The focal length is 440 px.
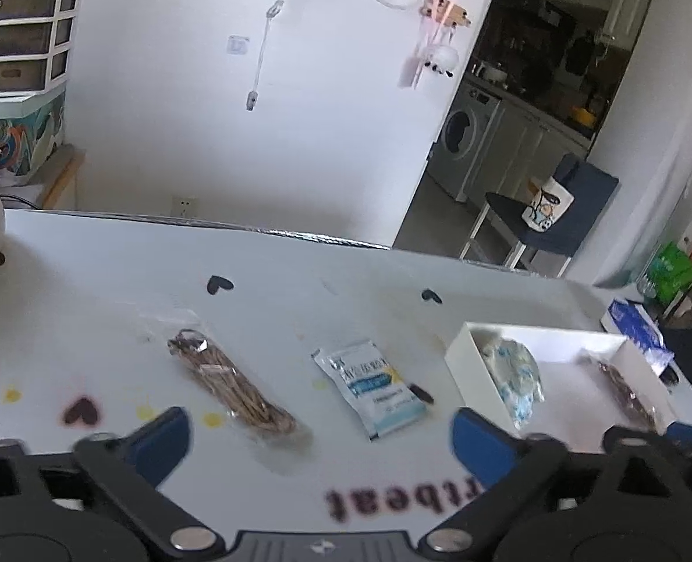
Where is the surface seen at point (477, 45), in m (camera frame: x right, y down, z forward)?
(1.105, -1.970, 3.119)

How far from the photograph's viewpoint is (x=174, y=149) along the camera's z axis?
46.60 inches

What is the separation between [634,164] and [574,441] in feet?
5.955

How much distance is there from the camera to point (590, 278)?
1.880 metres

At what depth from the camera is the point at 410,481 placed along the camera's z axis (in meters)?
0.314

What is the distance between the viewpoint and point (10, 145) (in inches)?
28.97

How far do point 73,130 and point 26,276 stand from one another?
961mm

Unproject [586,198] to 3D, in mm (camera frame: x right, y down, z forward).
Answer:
(1070, -380, 1699)

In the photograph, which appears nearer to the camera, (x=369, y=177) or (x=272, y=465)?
(x=272, y=465)

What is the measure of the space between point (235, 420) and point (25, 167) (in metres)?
0.917

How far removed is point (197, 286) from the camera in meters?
0.419

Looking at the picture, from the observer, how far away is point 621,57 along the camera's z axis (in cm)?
172.2

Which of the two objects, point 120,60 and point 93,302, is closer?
point 93,302

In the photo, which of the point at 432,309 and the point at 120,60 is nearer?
the point at 432,309

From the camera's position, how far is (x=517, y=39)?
297.8cm

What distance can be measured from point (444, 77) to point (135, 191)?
3.341 feet

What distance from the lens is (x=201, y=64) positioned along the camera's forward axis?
1052 millimetres

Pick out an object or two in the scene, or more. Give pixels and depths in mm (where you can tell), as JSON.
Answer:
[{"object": "table", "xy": [381, 260], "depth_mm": 569}, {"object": "blue-and-white sachet", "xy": [372, 388], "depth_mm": 369}, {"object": "brown cord packet", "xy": [230, 388]}]
